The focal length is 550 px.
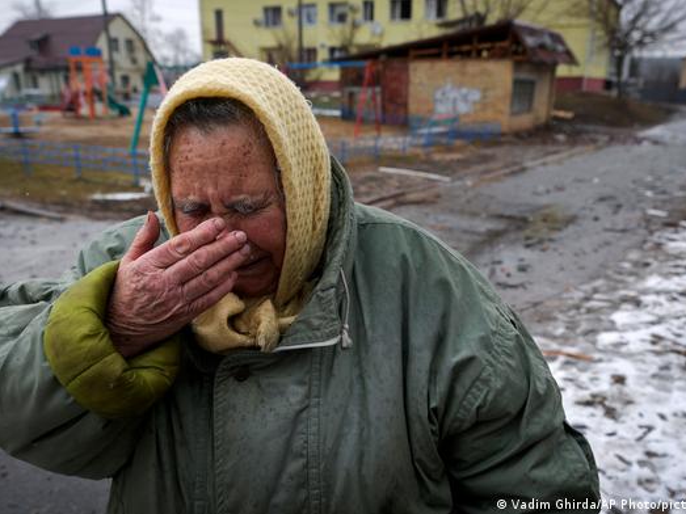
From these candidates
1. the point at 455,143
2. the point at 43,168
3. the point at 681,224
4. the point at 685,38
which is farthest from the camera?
the point at 685,38

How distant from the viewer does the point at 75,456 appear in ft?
4.20

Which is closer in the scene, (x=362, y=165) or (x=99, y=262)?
(x=99, y=262)

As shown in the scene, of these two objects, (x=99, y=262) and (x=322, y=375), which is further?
(x=99, y=262)

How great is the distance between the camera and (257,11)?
44.6m

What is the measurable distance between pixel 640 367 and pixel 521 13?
123 ft

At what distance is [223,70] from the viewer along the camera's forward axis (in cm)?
140

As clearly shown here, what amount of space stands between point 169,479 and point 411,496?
62 cm

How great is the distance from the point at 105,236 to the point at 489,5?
36888 millimetres

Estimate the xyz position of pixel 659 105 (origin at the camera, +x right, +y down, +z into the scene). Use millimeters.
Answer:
(24884, -11965, 45236)

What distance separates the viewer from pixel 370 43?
1709 inches

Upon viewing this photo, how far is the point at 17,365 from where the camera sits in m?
1.21

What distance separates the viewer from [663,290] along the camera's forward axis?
18.7 feet

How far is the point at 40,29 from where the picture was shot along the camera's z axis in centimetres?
5004

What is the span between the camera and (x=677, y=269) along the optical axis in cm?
637

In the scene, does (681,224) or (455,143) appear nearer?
(681,224)

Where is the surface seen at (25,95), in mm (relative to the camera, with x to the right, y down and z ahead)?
(-24362, -12436, 40990)

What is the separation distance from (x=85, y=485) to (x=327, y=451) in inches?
94.9

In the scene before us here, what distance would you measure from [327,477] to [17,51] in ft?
194

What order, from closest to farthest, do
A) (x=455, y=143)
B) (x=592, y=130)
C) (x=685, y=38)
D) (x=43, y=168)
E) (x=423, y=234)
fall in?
(x=423, y=234)
(x=43, y=168)
(x=455, y=143)
(x=592, y=130)
(x=685, y=38)

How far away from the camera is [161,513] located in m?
1.39

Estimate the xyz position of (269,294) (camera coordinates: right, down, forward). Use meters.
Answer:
(-0.21, 0.10, 1.53)

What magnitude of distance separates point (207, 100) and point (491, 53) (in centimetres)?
2413
